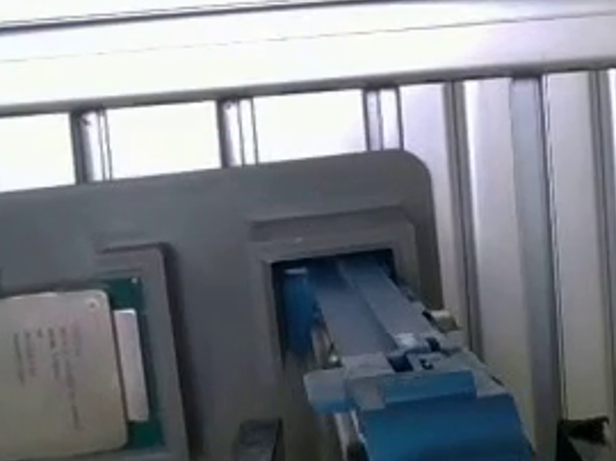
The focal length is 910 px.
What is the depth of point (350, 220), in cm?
23.6
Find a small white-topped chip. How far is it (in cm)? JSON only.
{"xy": [42, 357], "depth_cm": 23.2}
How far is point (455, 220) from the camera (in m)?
0.257
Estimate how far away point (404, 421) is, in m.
0.125
